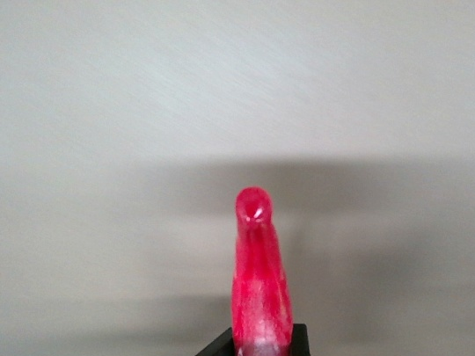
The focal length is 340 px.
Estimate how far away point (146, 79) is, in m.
0.17
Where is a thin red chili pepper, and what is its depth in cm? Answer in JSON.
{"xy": [259, 300], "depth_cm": 13.3}
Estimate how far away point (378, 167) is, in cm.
18.4
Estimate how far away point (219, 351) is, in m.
0.13
